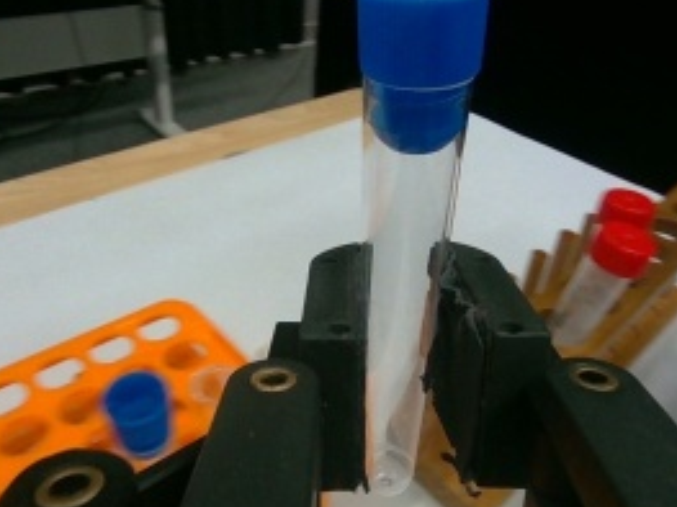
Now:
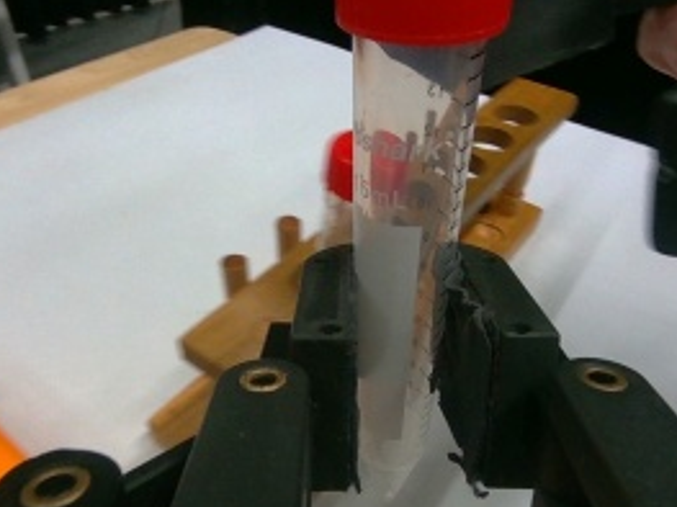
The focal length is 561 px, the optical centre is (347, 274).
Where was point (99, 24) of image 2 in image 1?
[232, 63]
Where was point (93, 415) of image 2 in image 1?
hidden
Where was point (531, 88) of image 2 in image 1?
out of view
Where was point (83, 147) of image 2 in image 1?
[286, 186]
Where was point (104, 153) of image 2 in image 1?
[303, 192]
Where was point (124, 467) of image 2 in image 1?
hidden
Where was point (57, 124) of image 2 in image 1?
[263, 163]
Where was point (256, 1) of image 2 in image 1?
hidden
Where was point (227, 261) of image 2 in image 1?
hidden
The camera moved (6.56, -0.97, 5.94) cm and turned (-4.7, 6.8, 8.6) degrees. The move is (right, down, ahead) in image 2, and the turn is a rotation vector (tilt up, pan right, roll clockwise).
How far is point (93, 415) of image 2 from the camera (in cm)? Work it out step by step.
In image 1: hidden, so can't triangulate
Estimated depth ≈ 23.3 cm
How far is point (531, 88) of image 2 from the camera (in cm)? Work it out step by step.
In image 1: out of view, so can't triangulate
Estimated depth ≈ 29.2 cm
